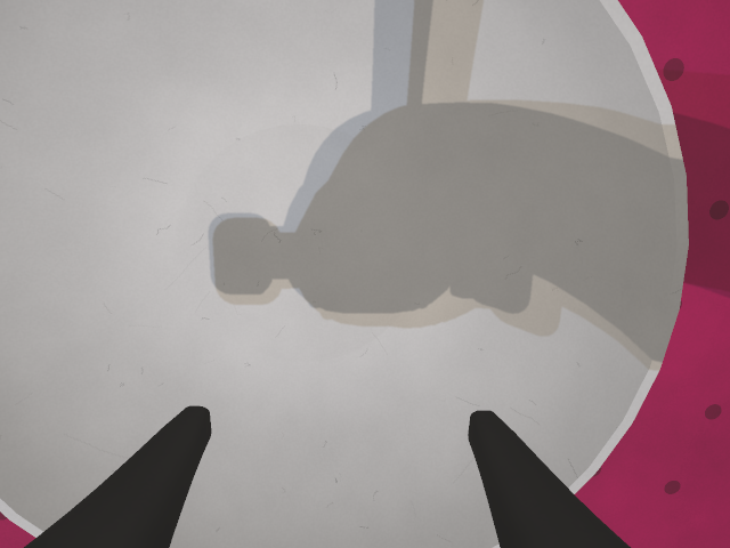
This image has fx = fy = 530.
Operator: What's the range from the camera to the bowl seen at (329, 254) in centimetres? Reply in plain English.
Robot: Seen from the camera, the bowl seen at (329, 254) lies at a depth of 18 centimetres.
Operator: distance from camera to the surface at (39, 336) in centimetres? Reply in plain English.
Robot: The camera is separated from the surface at (39, 336) by 16 centimetres.
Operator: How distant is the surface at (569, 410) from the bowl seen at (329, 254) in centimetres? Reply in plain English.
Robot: A straight line from the bowl seen at (329, 254) to the surface at (569, 410) would be 9 centimetres long.
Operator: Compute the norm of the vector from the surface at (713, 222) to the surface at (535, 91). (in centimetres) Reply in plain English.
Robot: The vector from the surface at (713, 222) to the surface at (535, 91) has a length of 9 centimetres.
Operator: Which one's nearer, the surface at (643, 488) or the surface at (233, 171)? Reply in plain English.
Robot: Looking at the surface at (643, 488) and the surface at (233, 171), the camera sits closer to the surface at (233, 171).
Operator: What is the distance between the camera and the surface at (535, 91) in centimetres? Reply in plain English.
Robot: The camera's distance to the surface at (535, 91) comes out to 14 centimetres.
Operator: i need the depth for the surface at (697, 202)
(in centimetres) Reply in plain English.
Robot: Relative to the camera, the surface at (697, 202) sits at a depth of 18 centimetres.
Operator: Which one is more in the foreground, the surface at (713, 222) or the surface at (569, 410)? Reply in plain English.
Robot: Between the surface at (713, 222) and the surface at (569, 410), the one closer to the camera is the surface at (569, 410).
